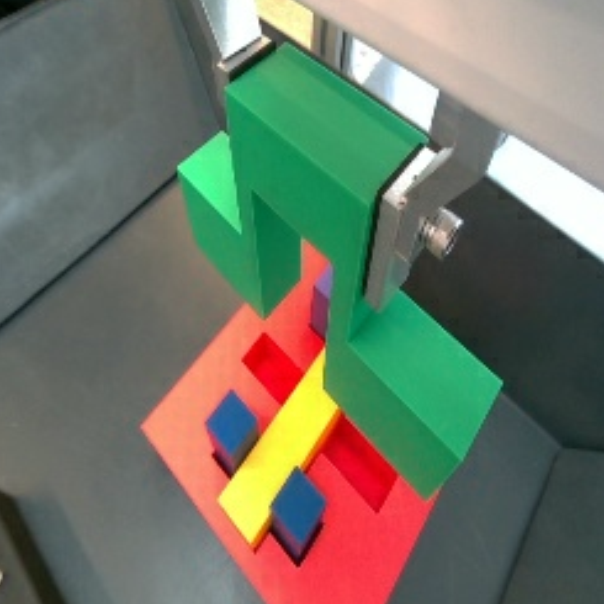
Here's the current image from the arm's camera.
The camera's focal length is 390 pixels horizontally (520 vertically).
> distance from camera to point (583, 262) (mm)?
308 millimetres or so.
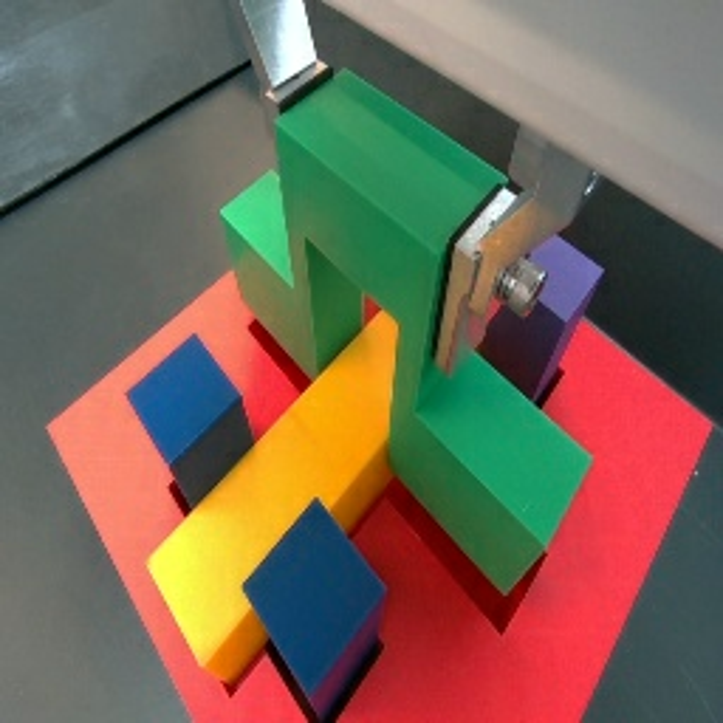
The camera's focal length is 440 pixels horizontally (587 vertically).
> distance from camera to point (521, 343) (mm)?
194 millimetres or so.
